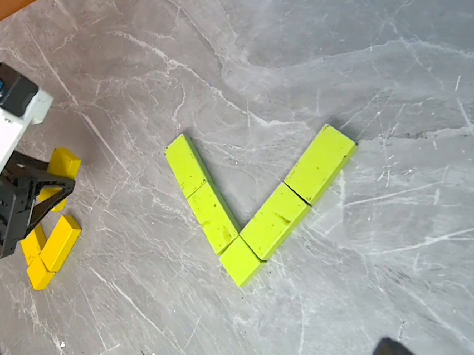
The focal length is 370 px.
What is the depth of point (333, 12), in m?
0.360
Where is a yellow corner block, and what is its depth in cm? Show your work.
Position in the image: (218, 222)
Opposite edges: (197, 189), (229, 243)
Apparent size = sqrt((229 - 197)^2 + (243 - 189)^2) = 63 px
Actual size: about 5.9 cm
Depth = focal length * actual size / apparent size = 370 * 5.9 / 63 = 34.7 cm
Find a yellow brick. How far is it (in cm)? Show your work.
Position in the image: (188, 167)
Opposite edges: (174, 140), (198, 188)
Apparent size = sqrt((198 - 174)^2 + (188 - 140)^2) = 54 px
Actual size: about 5.8 cm
Depth = focal length * actual size / apparent size = 370 * 5.8 / 54 = 39.7 cm
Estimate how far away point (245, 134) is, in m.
0.380
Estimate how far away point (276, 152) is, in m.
0.357
